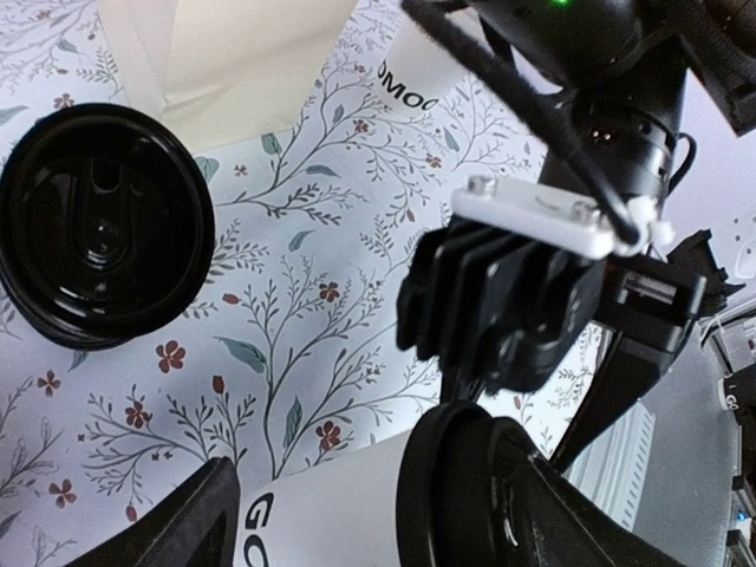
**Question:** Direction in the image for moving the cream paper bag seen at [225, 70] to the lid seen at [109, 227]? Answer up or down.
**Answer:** down

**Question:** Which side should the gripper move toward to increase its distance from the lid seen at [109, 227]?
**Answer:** right

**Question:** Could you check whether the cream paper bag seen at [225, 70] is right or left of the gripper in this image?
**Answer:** left

